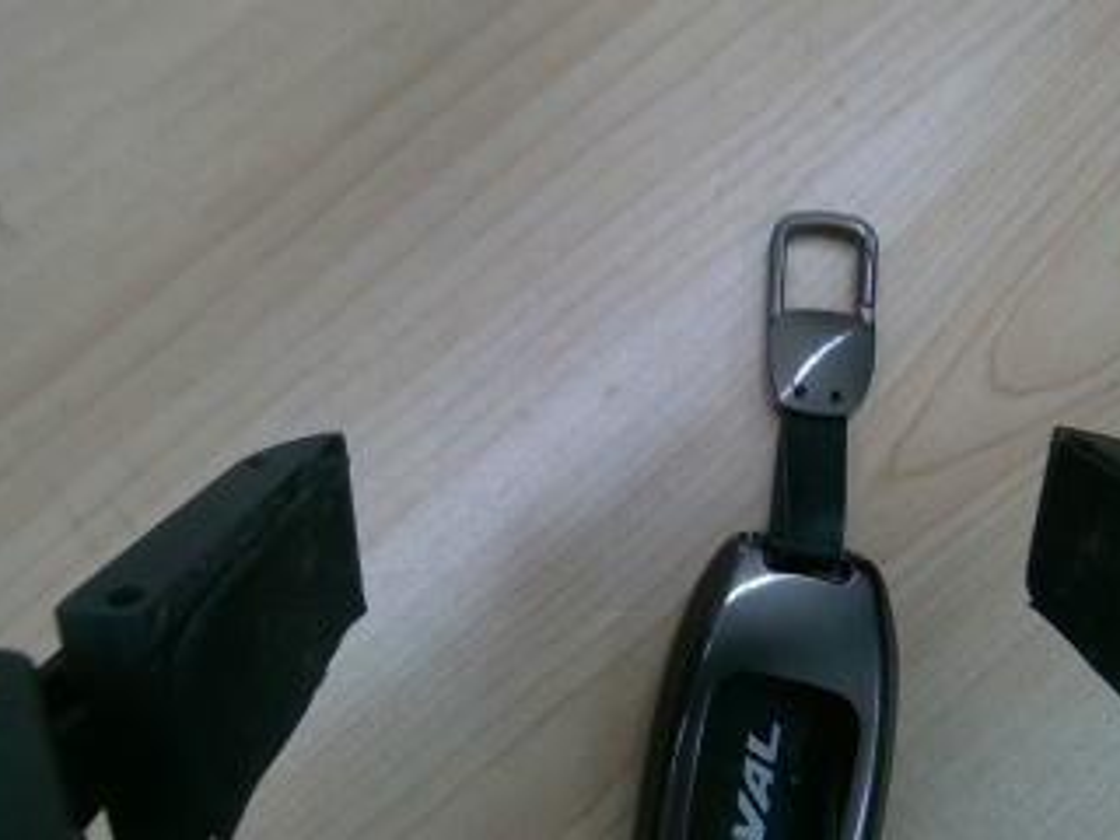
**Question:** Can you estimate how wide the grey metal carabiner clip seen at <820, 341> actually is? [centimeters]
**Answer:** approx. 2.1 centimeters

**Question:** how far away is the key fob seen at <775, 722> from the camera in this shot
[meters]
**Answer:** approx. 0.133 meters

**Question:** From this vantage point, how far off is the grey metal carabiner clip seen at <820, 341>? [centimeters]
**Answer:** approx. 14.7 centimeters

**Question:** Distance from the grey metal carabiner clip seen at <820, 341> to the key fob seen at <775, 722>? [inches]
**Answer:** approx. 2.8 inches

